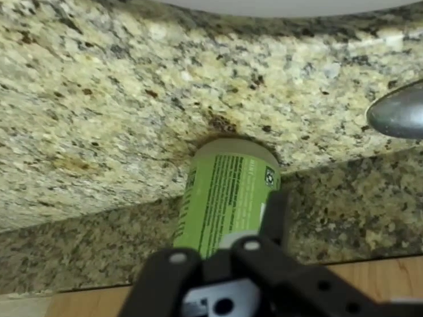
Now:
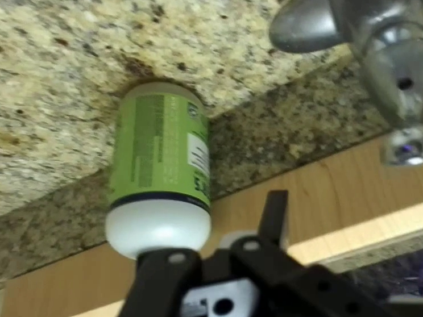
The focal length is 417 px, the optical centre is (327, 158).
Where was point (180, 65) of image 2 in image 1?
[266, 127]
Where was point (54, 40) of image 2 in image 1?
[144, 91]
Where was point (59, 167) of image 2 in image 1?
[121, 192]
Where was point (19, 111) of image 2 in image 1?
[94, 143]
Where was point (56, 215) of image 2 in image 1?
[109, 236]
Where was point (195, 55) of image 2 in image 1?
[284, 121]
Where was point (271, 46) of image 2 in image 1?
[366, 124]
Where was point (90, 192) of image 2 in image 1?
[146, 222]
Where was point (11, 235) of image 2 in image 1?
[63, 245]
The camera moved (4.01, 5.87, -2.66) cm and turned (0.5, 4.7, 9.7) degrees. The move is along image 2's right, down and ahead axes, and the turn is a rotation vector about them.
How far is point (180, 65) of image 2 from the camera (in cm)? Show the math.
In image 1: (266, 127)
Lens distortion: small
Without the rotation = (266, 127) rotated by (-0.5, -4.7, -9.7) degrees = (227, 144)
Disparity in y = 144 - 65 = 79 px
Pixels from centre = 144 - 158 = -14 px
Depth = (focal length × move down - pixels from centre × move ahead) / disparity = (417 × 5.87 - (-14) × (-2.66)) / 79 = (2447.79 - 37.24) / 79 = 2410.55 / 79 = 30.5 cm
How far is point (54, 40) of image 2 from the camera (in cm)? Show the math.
In image 1: (144, 91)
Lens distortion: small
Without the rotation = (144, 91) rotated by (-0.5, -4.7, -9.7) degrees = (93, 128)
Disparity in y = 128 - 40 = 88 px
Pixels from centre = 128 - 158 = -30 px
Depth = (focal length × move down - pixels from centre × move ahead) / disparity = (417 × 5.87 - (-30) × (-2.66)) / 88 = (2447.79 - 79.8) / 88 = 2367.99 / 88 = 26.9 cm
